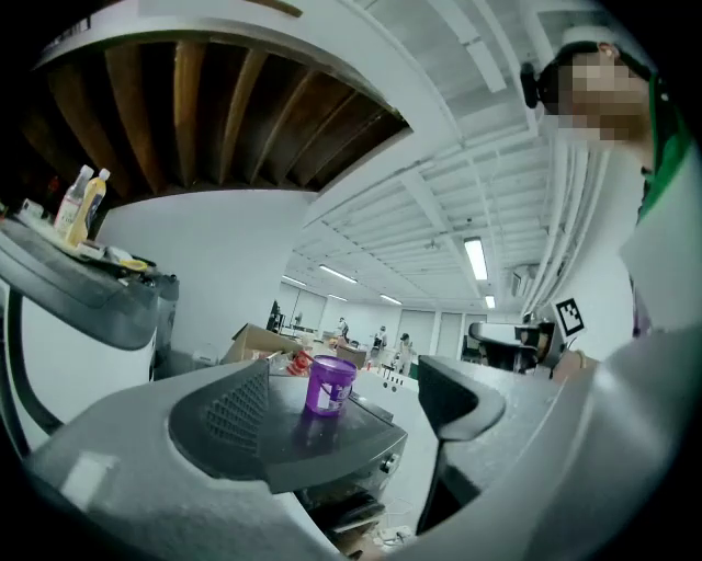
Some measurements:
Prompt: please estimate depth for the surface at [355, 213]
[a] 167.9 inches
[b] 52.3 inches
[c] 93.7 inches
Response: c

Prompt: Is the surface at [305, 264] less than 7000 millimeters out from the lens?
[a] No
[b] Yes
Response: b

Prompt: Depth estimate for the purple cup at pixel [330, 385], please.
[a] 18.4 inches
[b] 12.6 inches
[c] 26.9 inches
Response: a

